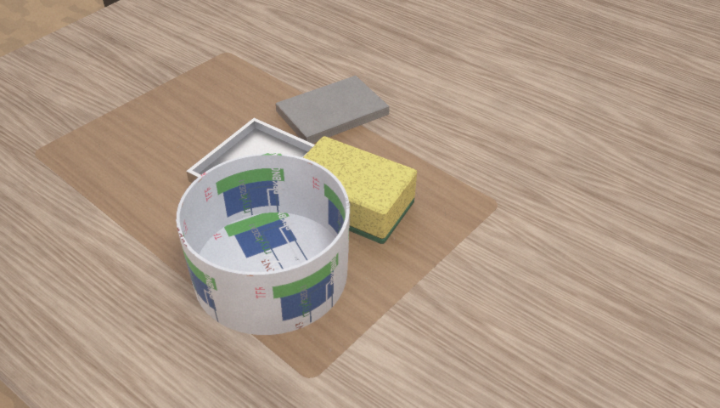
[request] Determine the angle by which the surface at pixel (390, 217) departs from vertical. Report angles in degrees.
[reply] 0
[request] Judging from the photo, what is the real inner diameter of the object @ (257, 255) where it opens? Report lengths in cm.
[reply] 12
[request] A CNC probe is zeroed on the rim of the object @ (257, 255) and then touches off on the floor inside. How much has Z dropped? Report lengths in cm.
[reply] 6
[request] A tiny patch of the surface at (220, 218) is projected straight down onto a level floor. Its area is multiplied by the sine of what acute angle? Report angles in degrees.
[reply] 2
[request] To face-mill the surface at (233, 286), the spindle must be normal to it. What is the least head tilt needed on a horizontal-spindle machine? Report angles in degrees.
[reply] 1
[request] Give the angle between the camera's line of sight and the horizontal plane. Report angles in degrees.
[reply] 44
